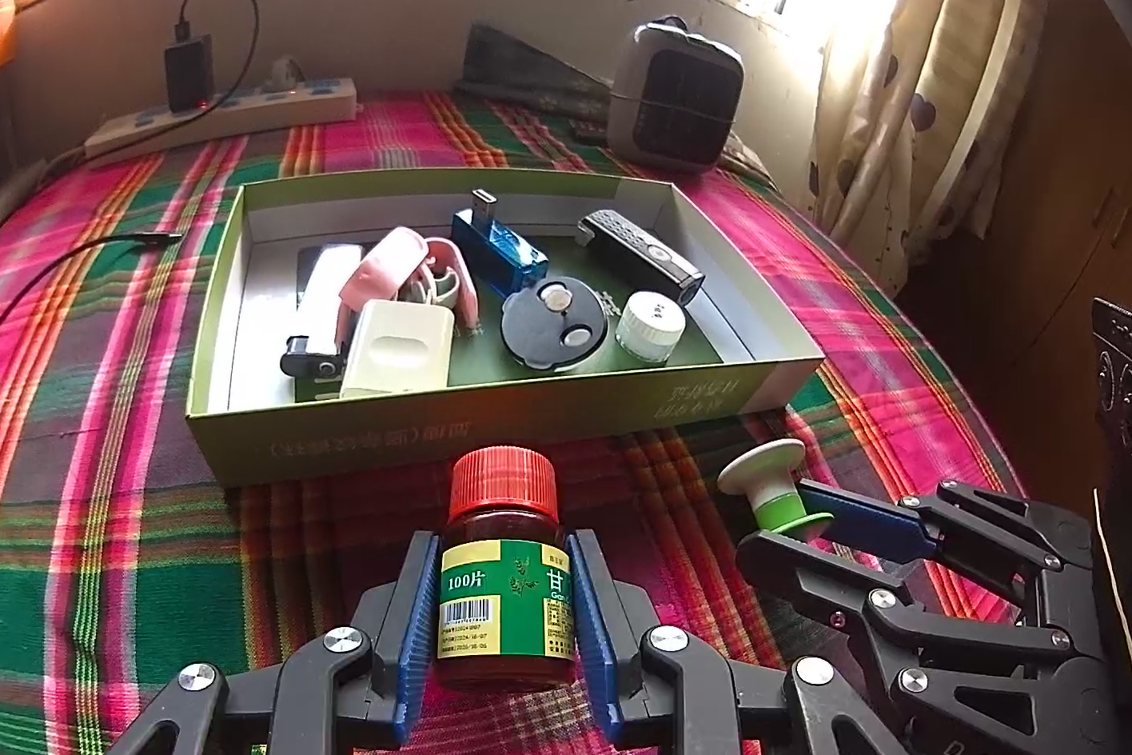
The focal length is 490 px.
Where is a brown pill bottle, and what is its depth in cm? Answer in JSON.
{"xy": [507, 634], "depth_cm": 9.0}
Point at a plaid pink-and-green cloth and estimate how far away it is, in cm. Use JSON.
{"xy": [142, 576], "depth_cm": 11.5}
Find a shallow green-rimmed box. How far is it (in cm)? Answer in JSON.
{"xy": [738, 370], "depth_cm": 16.5}
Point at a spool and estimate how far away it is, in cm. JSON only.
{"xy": [760, 475], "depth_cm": 14.4}
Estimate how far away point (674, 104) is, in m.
0.331
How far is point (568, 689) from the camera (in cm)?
12.0
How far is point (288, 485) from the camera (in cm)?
14.3
